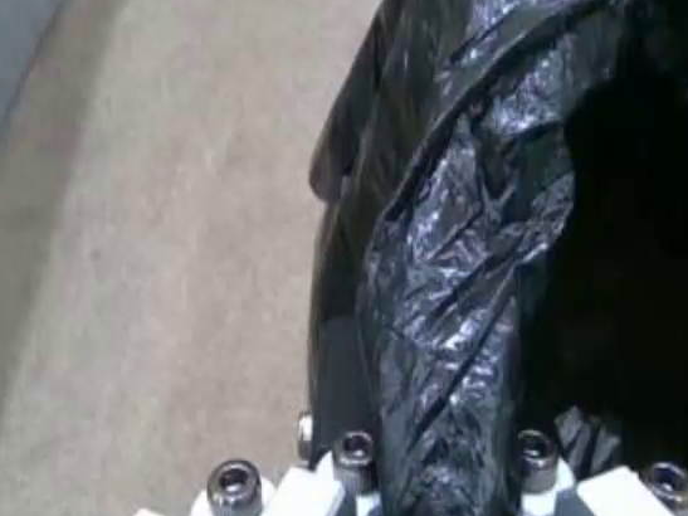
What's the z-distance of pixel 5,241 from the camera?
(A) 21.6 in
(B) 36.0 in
(A) 21.6 in
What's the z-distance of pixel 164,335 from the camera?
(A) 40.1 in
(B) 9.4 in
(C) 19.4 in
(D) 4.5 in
(C) 19.4 in
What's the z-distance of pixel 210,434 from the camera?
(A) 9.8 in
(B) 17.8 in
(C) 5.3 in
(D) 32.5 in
(B) 17.8 in
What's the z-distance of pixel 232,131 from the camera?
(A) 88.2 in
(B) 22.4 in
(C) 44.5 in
(B) 22.4 in
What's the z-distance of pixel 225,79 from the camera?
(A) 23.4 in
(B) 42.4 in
(A) 23.4 in
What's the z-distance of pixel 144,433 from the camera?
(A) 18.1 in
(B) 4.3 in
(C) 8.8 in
(A) 18.1 in
